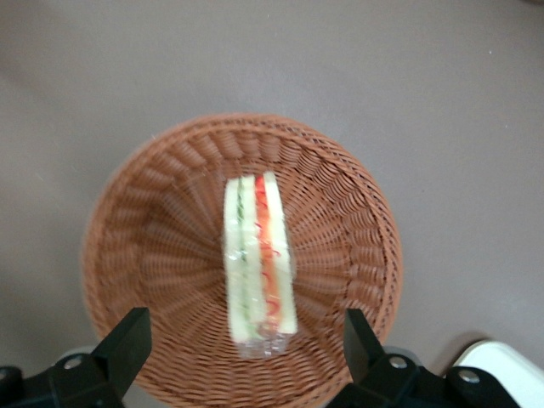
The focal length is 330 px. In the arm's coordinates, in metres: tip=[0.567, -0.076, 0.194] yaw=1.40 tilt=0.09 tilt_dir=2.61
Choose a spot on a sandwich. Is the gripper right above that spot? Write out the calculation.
Sandwich: pixel (257, 259)
Spot straight below the gripper: (254, 268)
Offset right in the picture ≈ 0.003 m
Offset up in the picture ≈ 0.006 m
Picture right, in the arm's axes = (cos(yaw), sin(yaw)) = (cos(1.40), sin(1.40)) = (0.170, 0.985)
Picture up, in the arm's axes = (-sin(yaw), cos(yaw)) = (-0.985, 0.170)
Move = offset right × picture right + offset up × picture up = 0.003 × (0.170, 0.985) + 0.006 × (-0.985, 0.170) = (-0.005, 0.004) m
Target = tip + move = (0.567, -0.076) + (-0.005, 0.004) = (0.562, -0.072) m
Length of the move = √((-0.005)² + 0.004²) = 0.006 m
Lined up (within 0.02 m)? 0.006 < 0.02, so yes
